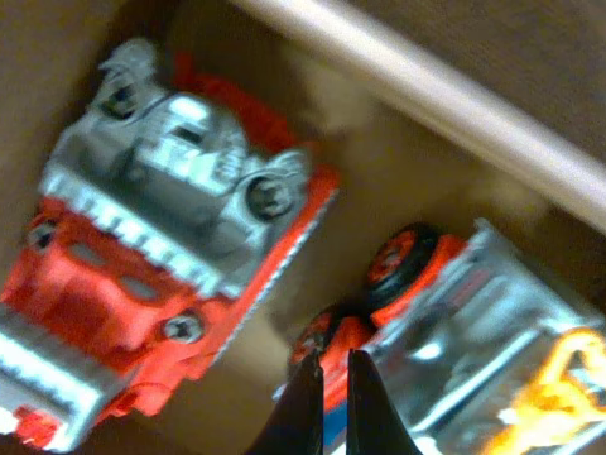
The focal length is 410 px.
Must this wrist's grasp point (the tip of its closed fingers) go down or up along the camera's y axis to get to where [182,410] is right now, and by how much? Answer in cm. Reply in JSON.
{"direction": "down", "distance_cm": 4.9}

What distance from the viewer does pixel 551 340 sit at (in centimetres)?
8.4

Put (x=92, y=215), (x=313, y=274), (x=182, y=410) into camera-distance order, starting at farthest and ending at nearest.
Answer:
(x=182, y=410)
(x=313, y=274)
(x=92, y=215)

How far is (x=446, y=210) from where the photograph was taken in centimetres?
14.7

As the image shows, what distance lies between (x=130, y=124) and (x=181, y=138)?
14mm

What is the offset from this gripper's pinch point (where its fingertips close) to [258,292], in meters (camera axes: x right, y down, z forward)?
(-0.018, -0.015, 0.029)

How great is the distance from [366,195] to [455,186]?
0.032m

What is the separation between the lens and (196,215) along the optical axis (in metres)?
0.098

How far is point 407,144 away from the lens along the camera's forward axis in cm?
14.2

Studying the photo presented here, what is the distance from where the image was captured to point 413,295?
0.121 metres

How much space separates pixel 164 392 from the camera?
119 mm

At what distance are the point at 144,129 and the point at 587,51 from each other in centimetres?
14.1

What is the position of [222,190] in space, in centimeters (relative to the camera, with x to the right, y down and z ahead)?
(-1.8, -0.8, 9.3)

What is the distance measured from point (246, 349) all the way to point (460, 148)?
0.386 ft

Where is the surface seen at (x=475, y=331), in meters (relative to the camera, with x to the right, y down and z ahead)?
(0.041, 0.025, 0.095)

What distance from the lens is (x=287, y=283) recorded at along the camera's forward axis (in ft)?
0.540

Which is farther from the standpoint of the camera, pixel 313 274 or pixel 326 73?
pixel 313 274

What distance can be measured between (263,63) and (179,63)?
0.154ft

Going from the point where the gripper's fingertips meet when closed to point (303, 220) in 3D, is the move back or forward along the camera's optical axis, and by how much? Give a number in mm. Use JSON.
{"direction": "forward", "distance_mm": 18}

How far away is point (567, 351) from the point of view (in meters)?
0.081

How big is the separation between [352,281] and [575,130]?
0.096 meters

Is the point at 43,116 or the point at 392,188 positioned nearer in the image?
the point at 43,116

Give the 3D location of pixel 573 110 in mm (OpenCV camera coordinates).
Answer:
(94, -41, 136)

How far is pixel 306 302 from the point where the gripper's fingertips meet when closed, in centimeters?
7.1

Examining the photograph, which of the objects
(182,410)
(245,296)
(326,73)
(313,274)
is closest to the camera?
(245,296)

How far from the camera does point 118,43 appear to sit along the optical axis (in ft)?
0.393
